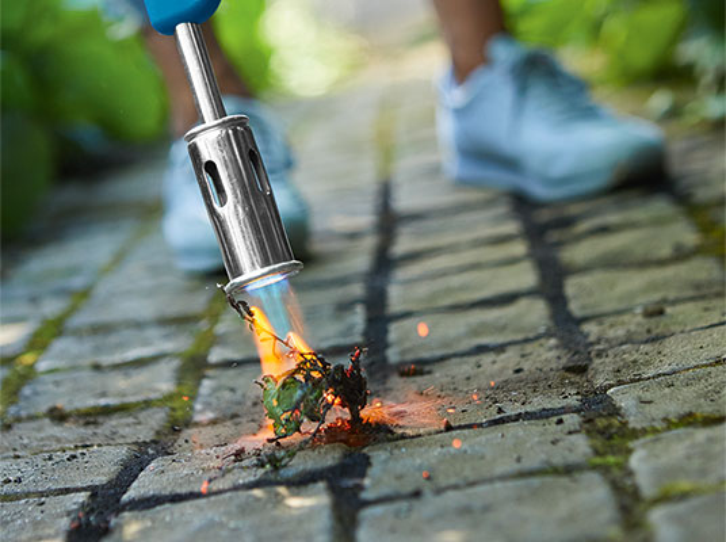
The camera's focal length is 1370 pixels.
Prompt: If you measured from the camera, would the burning weed at <306, 384> or pixel <98, 329> be closer? Reply in plain English.
Response: Comparing the burning weed at <306, 384> and pixel <98, 329>, the smaller distance from the camera belongs to the burning weed at <306, 384>.

Prompt: From where the camera stands, is the paving stone at <473, 455> or pixel <453, 359> closer? Reply in plain English.
Response: Of the paving stone at <473, 455> and pixel <453, 359>, the shallower in depth is the paving stone at <473, 455>.

Prompt: Could you tell me how far apart the torch shaft at <199, 72> and the paving stone at <473, 455> really are? Reply in plain English.
Response: A string stretched from the torch shaft at <199, 72> to the paving stone at <473, 455> would measure 12.2 inches.

Prompt: Pixel <658, 317> and the torch shaft at <199, 72>: which is further from the camera? Reply in plain English.
Response: In terms of distance to the camera, between pixel <658, 317> and the torch shaft at <199, 72> the larger belongs to pixel <658, 317>.

